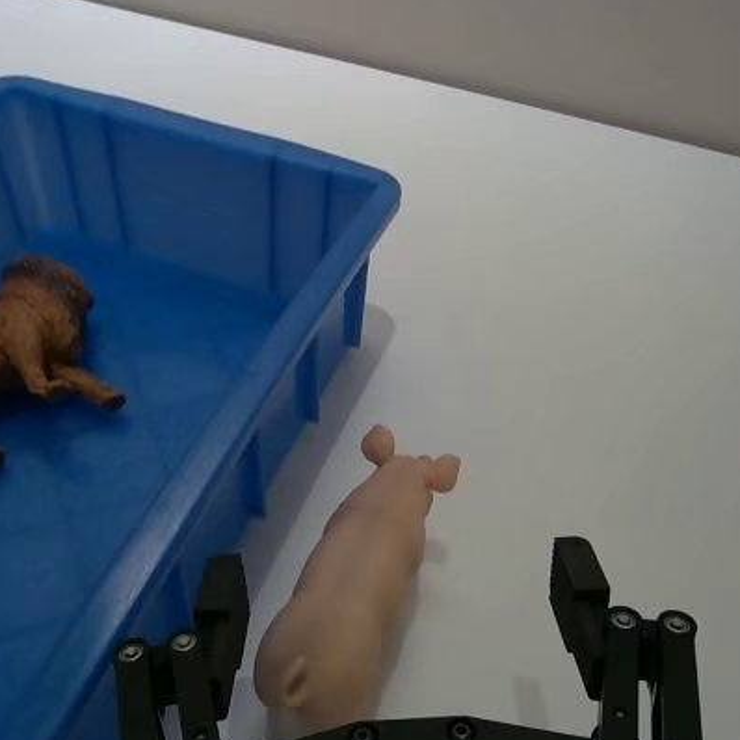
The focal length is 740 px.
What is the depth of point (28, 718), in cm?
13.5
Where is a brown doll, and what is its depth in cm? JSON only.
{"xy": [320, 657], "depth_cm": 17.0}
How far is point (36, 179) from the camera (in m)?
0.33
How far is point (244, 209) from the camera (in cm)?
30.4
